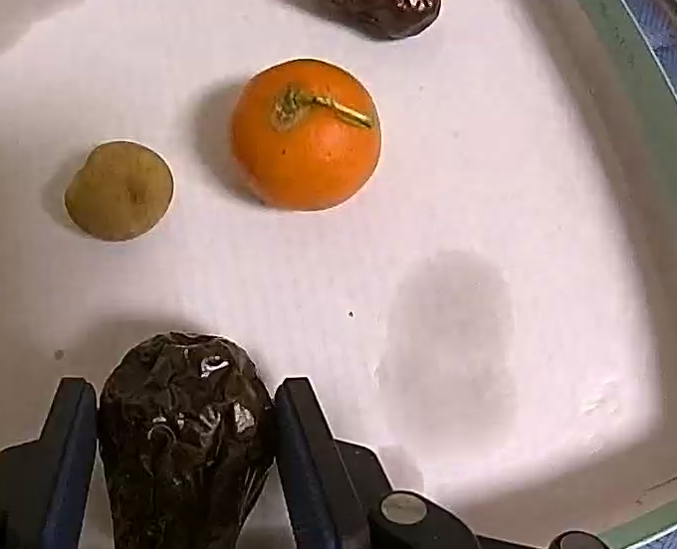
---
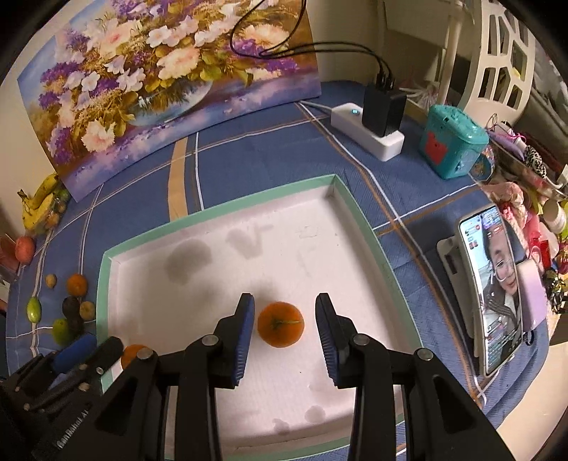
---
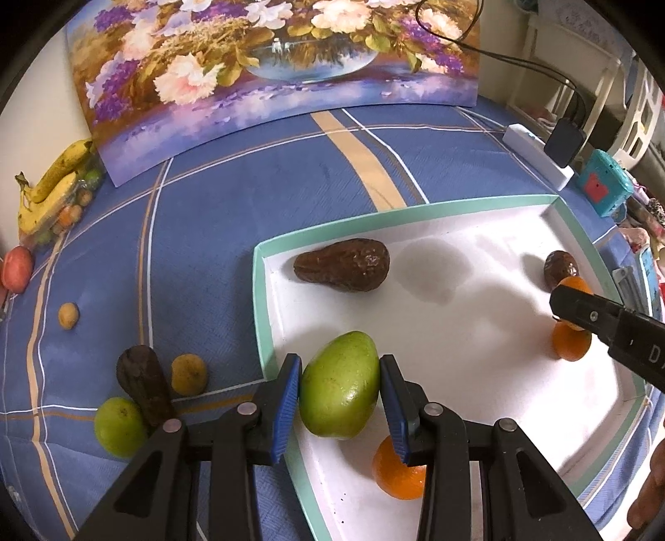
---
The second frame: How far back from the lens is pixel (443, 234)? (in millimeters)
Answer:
195 millimetres, roughly.
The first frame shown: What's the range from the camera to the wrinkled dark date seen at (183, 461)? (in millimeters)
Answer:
101 millimetres from the camera.
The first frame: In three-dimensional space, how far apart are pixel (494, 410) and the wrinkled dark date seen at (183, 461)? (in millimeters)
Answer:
76 millimetres or so.
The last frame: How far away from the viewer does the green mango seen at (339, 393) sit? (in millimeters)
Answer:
That's 93 millimetres.
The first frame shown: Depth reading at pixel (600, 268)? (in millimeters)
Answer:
That's 151 millimetres.
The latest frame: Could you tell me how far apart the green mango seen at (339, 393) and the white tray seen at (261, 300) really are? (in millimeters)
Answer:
I'd say 68 millimetres.
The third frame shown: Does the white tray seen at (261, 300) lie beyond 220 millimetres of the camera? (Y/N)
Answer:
N
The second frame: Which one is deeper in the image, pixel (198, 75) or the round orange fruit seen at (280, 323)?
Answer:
That's pixel (198, 75).
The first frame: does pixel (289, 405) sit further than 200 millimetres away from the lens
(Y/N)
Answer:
N
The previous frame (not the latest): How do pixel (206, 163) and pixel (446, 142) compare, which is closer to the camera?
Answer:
Going with pixel (446, 142).
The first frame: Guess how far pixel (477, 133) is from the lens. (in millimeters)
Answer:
It's about 161 millimetres away.
